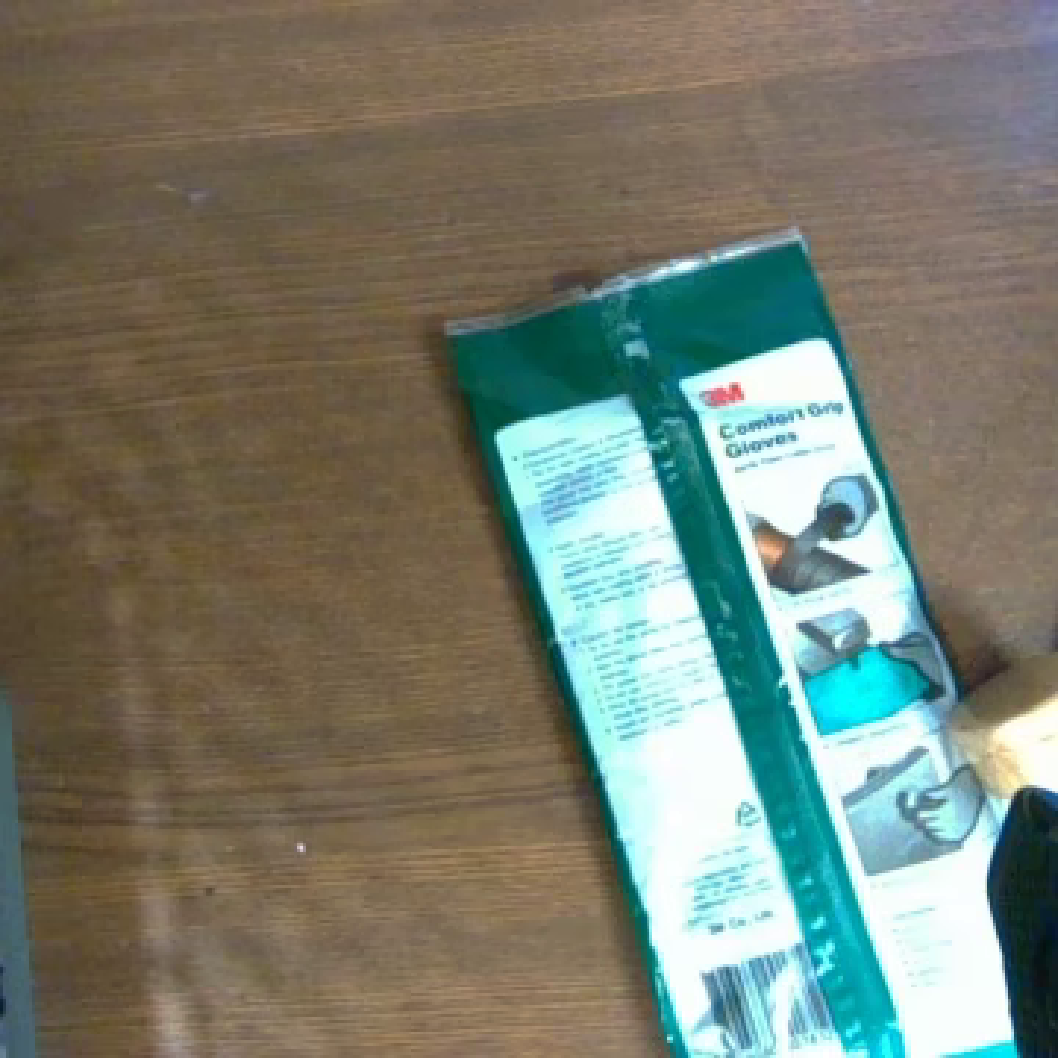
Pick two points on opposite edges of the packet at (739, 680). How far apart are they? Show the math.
Physical span ≈ 12.6 cm
Endpoints: (579, 731), (926, 622)
Apparent span = √((926 - 579)² + (731 - 622)²) = 364 px
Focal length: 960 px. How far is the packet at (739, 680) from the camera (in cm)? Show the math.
Distance from the camera = focal length · physical span / apparent span = 960 · 12.6 / 364 = 33.2 cm
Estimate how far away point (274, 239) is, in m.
0.38
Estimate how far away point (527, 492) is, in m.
0.35
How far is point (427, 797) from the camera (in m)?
0.35
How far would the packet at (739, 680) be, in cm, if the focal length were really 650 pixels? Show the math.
Distance from the camera = focal length · physical span / apparent span = 650 · 12.6 / 364 = 22.5 cm
